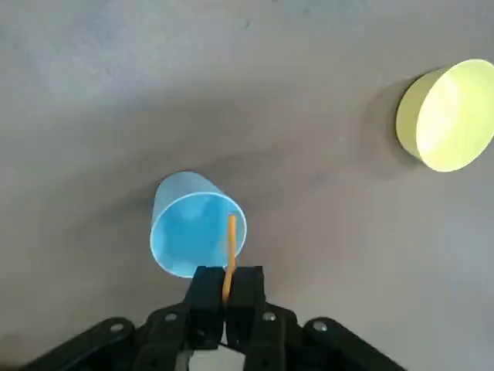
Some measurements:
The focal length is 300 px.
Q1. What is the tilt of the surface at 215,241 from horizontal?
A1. 83°

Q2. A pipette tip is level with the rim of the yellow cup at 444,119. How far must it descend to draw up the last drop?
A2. 4.1cm

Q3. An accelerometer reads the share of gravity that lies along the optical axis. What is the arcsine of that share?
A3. 64°

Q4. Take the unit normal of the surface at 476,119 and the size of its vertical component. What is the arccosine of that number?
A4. 70°

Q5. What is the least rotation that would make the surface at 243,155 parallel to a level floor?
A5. 0°

